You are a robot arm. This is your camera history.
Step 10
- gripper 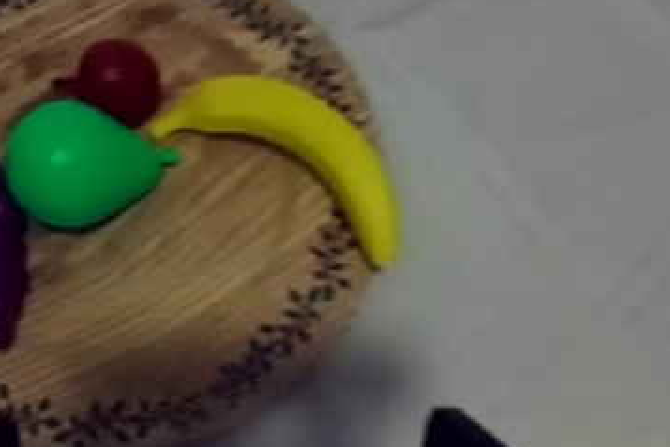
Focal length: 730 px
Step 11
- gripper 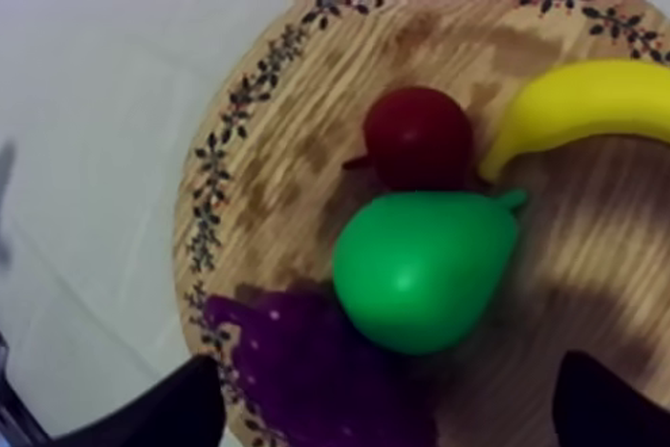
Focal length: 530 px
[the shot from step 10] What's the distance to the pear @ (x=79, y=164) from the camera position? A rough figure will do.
Roughly 346 mm from the viewpoint.
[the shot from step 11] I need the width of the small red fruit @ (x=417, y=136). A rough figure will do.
It measures about 48 mm.
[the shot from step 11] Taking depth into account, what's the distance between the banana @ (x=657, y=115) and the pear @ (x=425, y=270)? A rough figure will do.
Best guess: 117 mm.
